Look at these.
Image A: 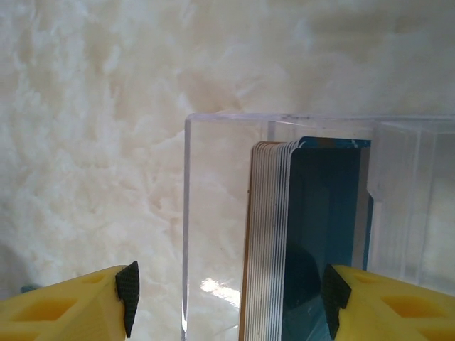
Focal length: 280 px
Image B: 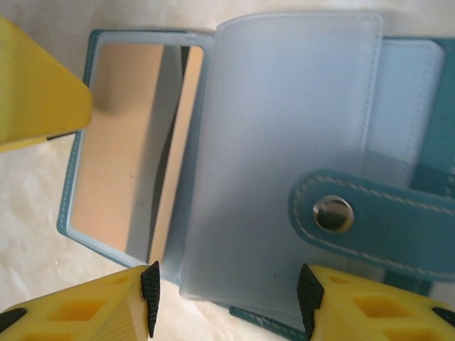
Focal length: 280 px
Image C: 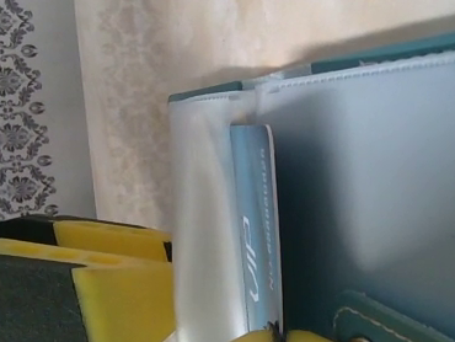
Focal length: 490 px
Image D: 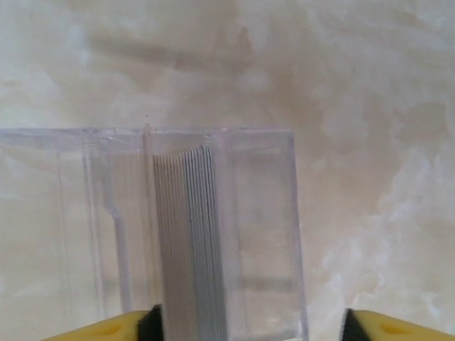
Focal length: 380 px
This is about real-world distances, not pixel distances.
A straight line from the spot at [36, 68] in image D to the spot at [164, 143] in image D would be 6.1 cm long.
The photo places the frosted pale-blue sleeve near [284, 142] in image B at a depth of 8.9 cm.
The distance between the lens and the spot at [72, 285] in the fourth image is 16.1 cm.
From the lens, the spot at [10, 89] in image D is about 16.1 cm away.
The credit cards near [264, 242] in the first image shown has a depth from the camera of 9.8 cm.
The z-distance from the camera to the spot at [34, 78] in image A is 29.7 cm.
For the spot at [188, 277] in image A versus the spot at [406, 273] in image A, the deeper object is the spot at [188, 277] in image A.
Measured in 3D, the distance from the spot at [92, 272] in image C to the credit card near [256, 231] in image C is 4.9 cm.
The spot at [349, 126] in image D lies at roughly 19.7 cm from the camera.
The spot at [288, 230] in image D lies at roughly 18.5 cm from the camera.
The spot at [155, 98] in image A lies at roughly 20.5 cm from the camera.
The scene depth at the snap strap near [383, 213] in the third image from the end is 7.0 cm.
